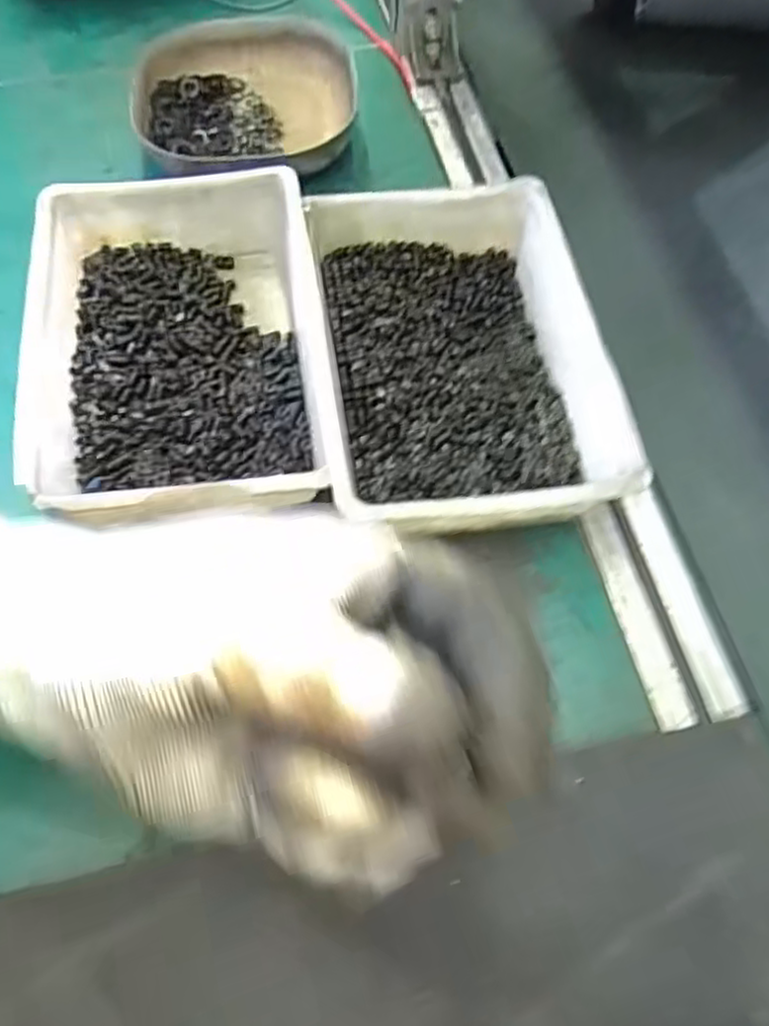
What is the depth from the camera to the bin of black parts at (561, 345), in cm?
37.2
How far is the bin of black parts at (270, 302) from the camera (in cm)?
37.1
